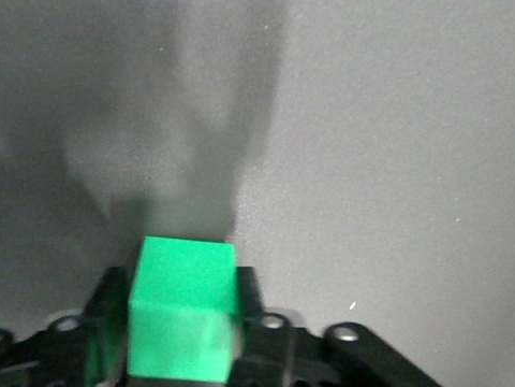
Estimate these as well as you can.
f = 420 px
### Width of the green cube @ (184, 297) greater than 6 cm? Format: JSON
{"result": false}

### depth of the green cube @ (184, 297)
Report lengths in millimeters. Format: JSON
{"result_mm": 133}

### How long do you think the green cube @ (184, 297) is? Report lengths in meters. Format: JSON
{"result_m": 0.047}

